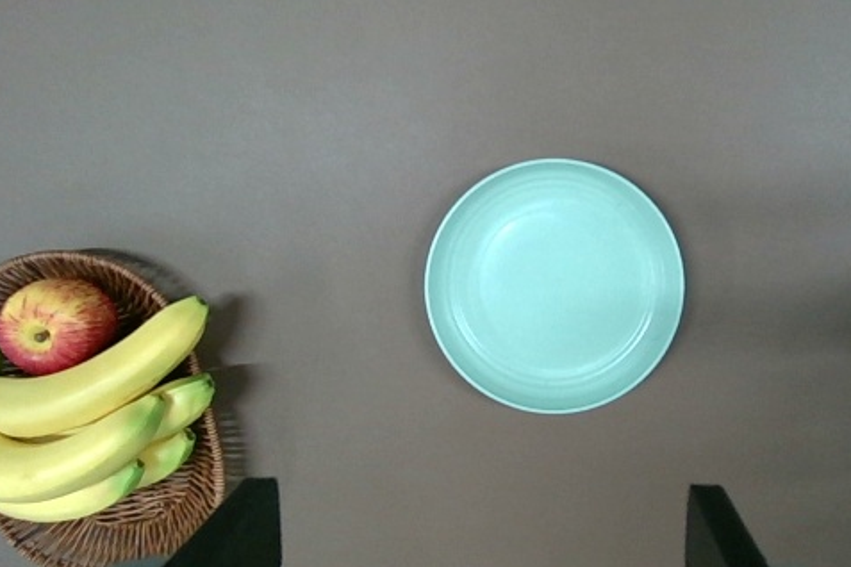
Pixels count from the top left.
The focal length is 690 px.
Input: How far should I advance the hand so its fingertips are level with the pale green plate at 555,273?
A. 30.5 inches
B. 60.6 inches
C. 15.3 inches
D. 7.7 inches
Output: C.
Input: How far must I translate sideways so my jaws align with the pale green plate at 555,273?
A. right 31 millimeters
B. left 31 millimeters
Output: A.
